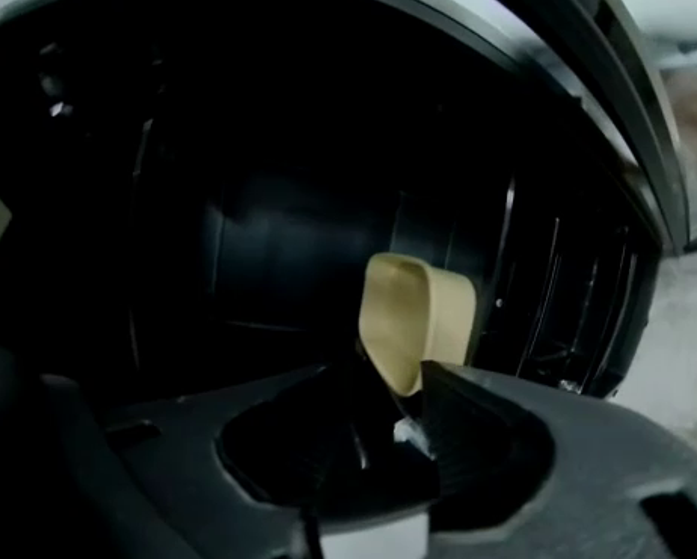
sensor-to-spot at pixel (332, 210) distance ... 37 cm
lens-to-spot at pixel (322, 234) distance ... 38 cm
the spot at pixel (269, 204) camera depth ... 35 cm
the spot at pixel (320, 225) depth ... 37 cm
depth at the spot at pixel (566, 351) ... 39 cm
